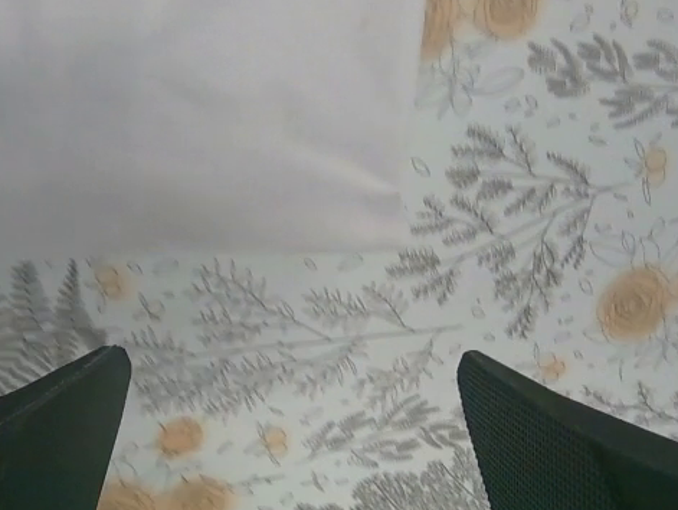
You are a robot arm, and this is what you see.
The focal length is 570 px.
estimated depth of pixel (33, 280): 22 cm
farther one between pixel (608, 141) and pixel (593, 473): Pixel (608, 141)
pixel (110, 216) distance from viewpoint: 22 cm
more distant: pixel (39, 212) or pixel (457, 245): Pixel (457, 245)
pixel (474, 340) camera depth: 28 cm
3D dist pixel (110, 216) to pixel (474, 340): 18 cm
true distance pixel (457, 245) to pixel (39, 212): 18 cm
